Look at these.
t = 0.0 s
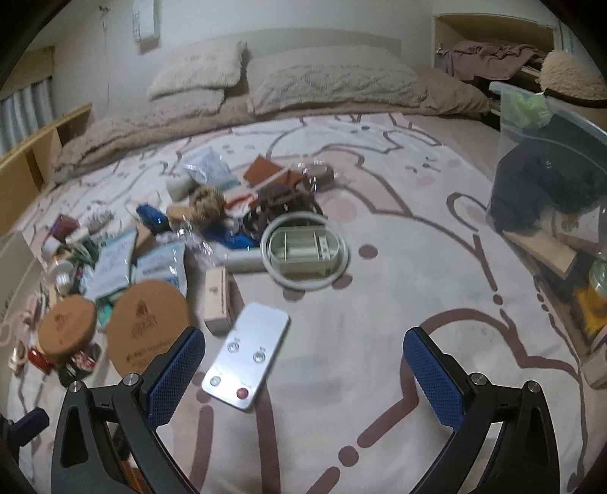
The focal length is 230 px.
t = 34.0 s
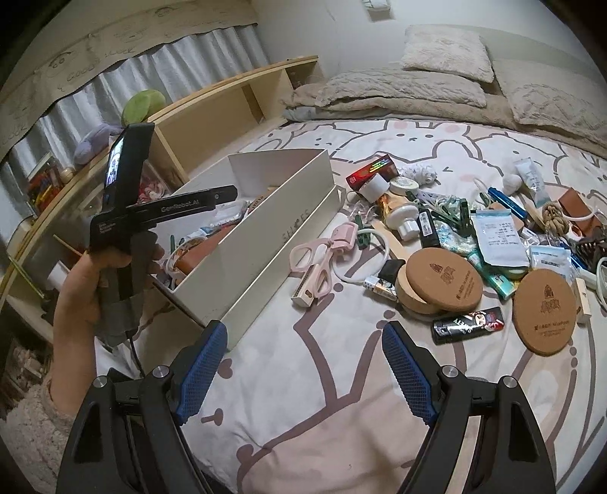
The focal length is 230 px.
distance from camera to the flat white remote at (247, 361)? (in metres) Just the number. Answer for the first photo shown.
0.154
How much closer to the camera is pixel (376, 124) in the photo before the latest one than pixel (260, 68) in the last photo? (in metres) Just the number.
0.184
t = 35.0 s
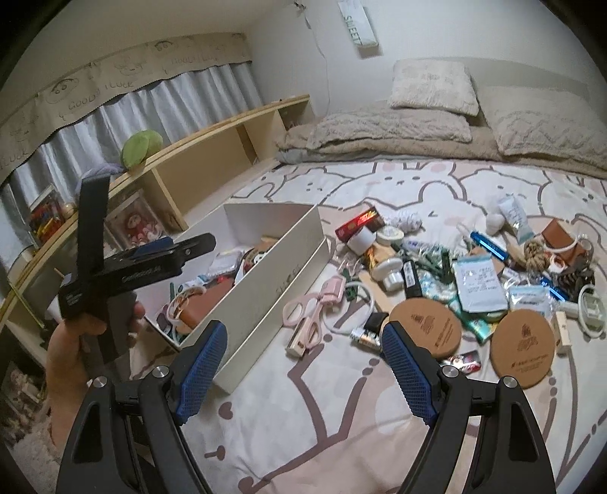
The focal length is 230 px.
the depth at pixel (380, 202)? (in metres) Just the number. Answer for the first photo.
0.293
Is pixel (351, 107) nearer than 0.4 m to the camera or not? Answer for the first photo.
no
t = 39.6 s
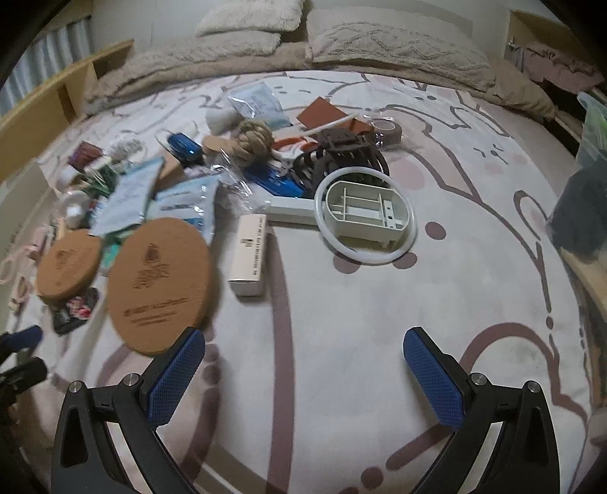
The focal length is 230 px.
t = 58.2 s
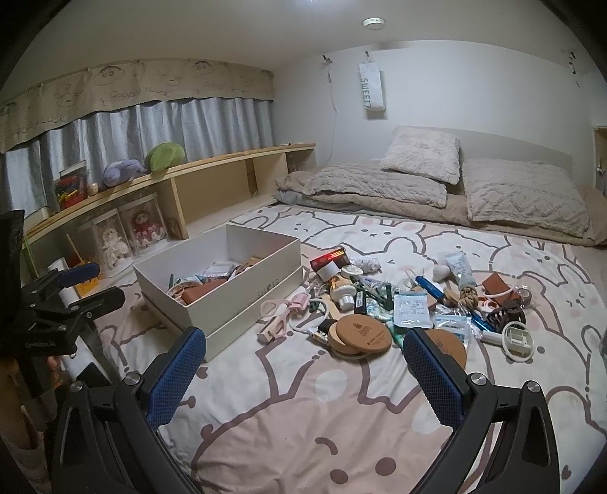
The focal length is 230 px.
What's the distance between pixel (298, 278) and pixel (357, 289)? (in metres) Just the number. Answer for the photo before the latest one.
0.040
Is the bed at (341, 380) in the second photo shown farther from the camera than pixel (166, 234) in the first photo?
no
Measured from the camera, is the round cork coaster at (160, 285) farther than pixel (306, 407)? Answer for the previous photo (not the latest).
yes
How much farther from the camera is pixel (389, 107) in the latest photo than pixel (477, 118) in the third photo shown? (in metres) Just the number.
0.459
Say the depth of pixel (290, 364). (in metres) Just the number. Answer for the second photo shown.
0.236
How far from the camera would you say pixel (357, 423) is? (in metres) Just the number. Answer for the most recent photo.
0.235
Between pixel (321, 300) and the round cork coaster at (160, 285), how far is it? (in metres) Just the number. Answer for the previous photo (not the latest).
0.107
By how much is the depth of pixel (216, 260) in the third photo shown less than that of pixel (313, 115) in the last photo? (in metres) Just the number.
0.865
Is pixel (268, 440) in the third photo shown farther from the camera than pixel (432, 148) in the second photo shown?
no
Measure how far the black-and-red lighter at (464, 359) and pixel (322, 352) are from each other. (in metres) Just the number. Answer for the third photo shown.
0.182
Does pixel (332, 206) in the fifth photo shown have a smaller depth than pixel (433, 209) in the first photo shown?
no
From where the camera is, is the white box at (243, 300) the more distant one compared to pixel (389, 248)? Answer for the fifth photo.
no
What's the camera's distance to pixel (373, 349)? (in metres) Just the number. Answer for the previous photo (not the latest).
0.125
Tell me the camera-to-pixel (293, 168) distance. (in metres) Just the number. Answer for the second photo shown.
0.411
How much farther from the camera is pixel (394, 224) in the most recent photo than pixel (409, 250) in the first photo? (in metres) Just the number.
0.612
